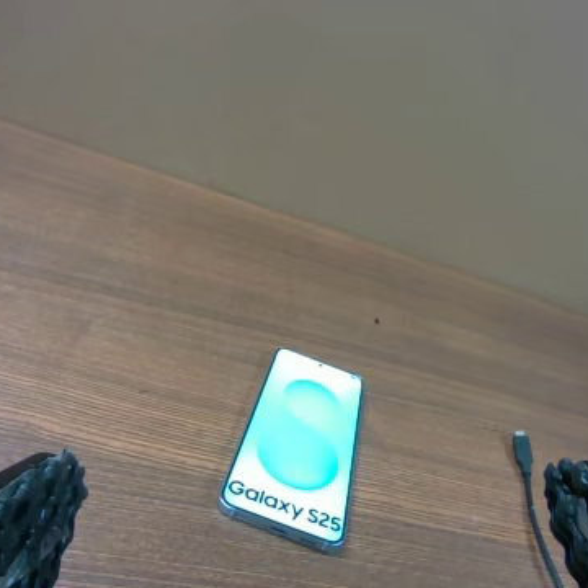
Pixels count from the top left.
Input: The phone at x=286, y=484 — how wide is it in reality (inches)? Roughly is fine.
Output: Maybe 3 in.
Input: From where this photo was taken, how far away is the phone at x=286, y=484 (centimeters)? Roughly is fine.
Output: Somewhere near 29 cm.
